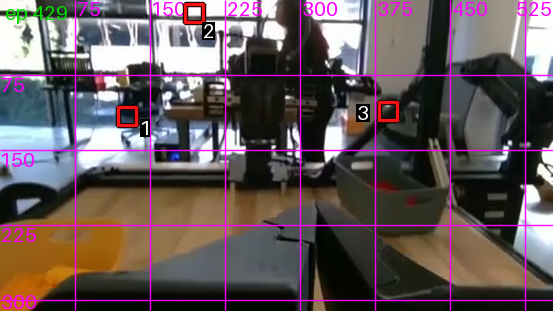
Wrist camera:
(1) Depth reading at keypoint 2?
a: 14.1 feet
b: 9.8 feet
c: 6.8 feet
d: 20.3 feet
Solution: a: 14.1 feet
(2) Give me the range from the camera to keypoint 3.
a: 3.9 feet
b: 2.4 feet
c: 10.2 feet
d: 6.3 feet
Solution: b: 2.4 feet
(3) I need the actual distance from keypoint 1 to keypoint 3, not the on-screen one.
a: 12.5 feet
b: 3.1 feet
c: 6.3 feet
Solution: a: 12.5 feet
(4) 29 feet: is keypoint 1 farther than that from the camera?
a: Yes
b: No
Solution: b: No
